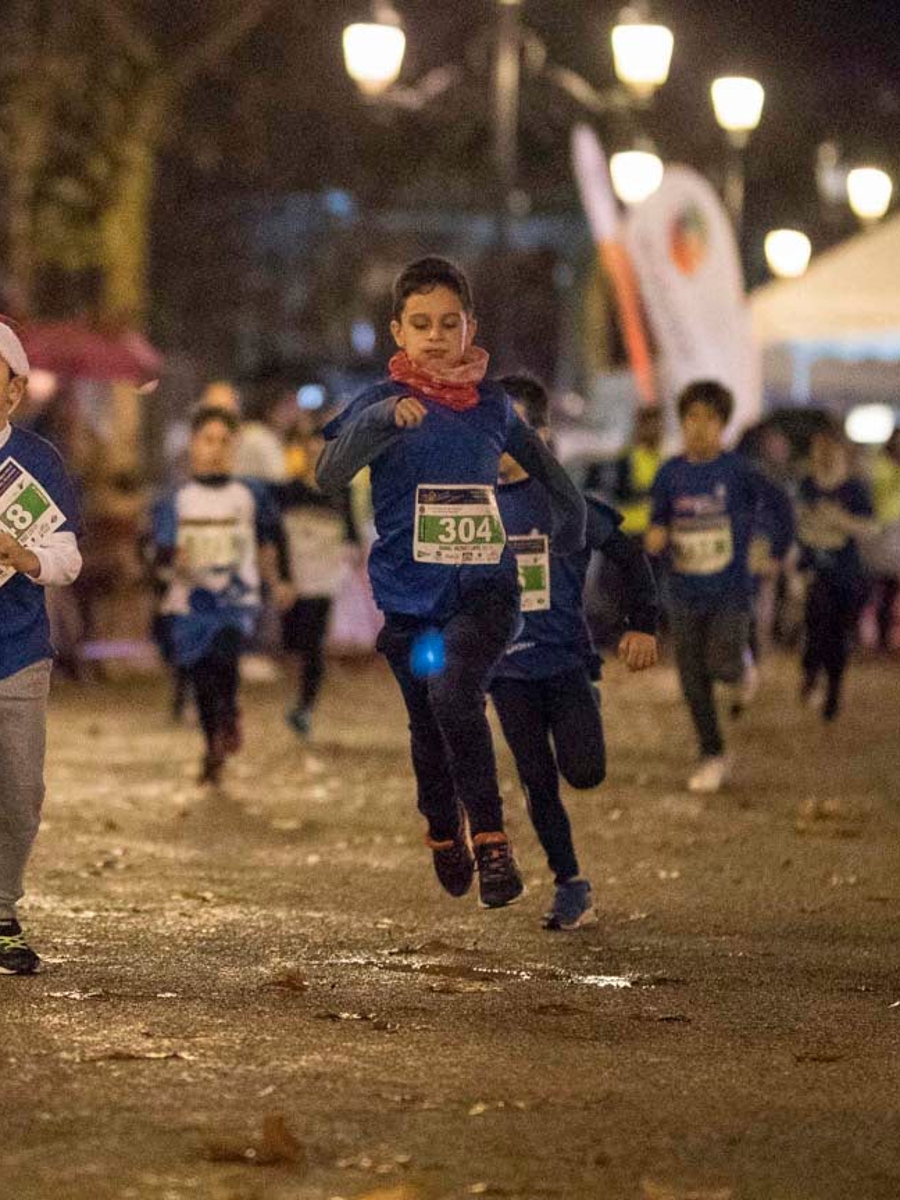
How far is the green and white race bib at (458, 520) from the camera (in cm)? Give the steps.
Endpoints: (413, 531), (504, 531)
Actual size ≈ 26.1 cm
Size in pixels = 504 - 413 = 91 px
Focal length ≈ 2890 px
Depth = focal length · actual size / size in pixels = 2890 · 26.1 / 91 = 828.9 cm
